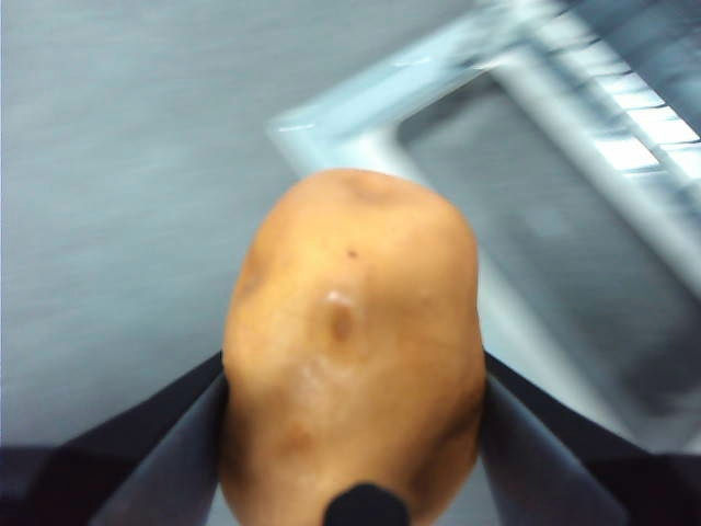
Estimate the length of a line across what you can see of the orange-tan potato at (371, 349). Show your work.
True size ≈ 5.5 cm
Edges: (223, 345), (483, 352)
Size in pixels = √((483 − 223)² + (352 − 345)²) = 260 px
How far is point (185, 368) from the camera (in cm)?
26.6
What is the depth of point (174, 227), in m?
0.292
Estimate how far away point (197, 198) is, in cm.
29.9
